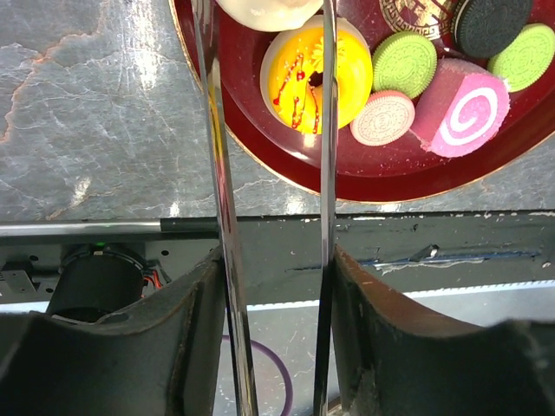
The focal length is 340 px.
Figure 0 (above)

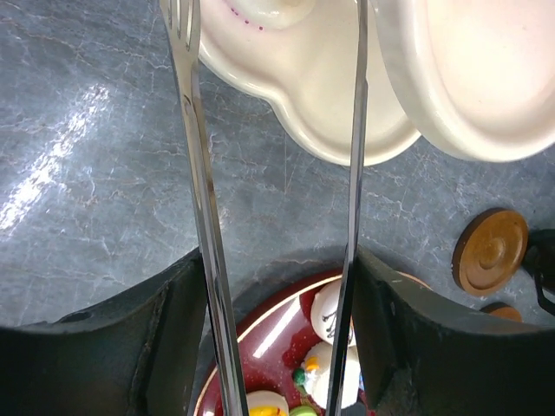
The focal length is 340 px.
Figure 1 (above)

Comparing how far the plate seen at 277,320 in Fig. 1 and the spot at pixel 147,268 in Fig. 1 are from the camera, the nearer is the spot at pixel 147,268 in Fig. 1.
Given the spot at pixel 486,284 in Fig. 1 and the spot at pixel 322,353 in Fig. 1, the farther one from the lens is the spot at pixel 486,284 in Fig. 1.
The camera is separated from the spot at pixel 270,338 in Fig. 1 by 13 inches.
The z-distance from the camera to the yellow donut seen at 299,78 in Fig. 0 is 7 inches.
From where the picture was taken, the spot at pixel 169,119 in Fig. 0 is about 9 inches away.
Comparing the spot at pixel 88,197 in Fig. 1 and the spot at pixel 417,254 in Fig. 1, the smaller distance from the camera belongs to the spot at pixel 88,197 in Fig. 1.
